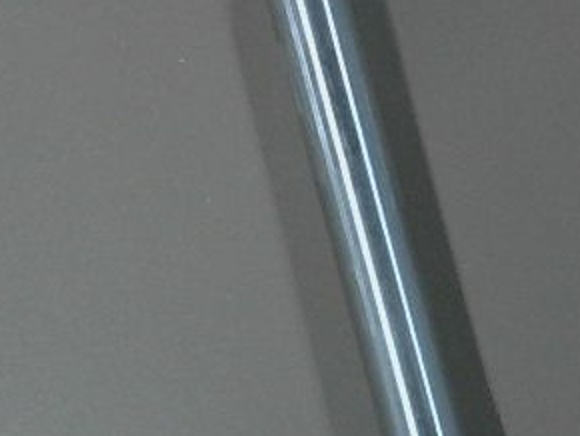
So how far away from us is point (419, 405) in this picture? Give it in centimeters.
27.6 cm.
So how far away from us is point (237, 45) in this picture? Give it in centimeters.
28.2 cm.
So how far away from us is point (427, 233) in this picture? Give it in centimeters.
29.1 cm.
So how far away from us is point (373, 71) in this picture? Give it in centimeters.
28.5 cm.
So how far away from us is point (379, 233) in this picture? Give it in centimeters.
27.2 cm.
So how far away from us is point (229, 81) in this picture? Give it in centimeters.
28.3 cm.
